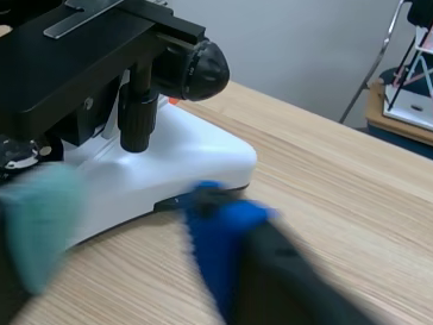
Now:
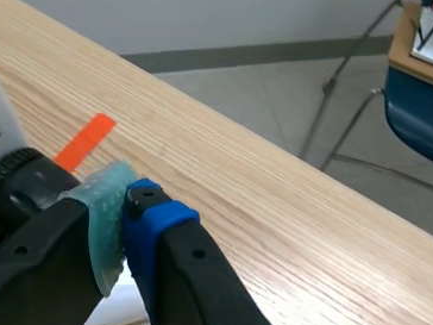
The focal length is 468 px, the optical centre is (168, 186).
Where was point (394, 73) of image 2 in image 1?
[373, 129]
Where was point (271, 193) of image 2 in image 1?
[306, 133]
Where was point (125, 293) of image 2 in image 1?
[223, 153]
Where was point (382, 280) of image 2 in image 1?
[400, 181]
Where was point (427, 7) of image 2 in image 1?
[389, 84]
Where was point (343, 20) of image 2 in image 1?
[320, 113]
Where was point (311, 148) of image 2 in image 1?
hidden
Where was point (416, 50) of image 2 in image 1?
[387, 111]
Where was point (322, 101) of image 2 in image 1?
hidden
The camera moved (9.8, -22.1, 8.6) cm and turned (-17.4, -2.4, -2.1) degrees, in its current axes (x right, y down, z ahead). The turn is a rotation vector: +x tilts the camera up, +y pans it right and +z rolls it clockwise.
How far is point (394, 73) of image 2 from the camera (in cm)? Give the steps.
Same point in image 1: (373, 129)
Lens distortion: small
Without the rotation = (373, 129) rotated by (17.4, 2.4, 2.1) degrees = (421, -19)
Parallax in y = -19 - 73 = -92 px
Pixels from centre = -19 - 186 = -205 px
Depth = (focal length × move down - pixels from centre × move ahead) / parallax = (468 × (-22.1) - (-205) × 8.6) / (-92) = (-10342.8 - (-1763)) / (-92) = -8579.8 / (-92) = 93.3 cm
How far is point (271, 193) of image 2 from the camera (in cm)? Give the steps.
Same point in image 1: (306, 133)
Lens distortion: small
Without the rotation = (306, 133) rotated by (17.4, 2.4, 2.1) degrees = (345, -17)
Parallax in y = -17 - 193 = -210 px
Pixels from centre = -17 - 186 = -203 px
Depth = (focal length × move down - pixels from centre × move ahead) / parallax = (468 × (-22.1) - (-203) × 8.6) / (-210) = (-10342.8 - (-1745.8)) / (-210) = -8597 / (-210) = 40.9 cm
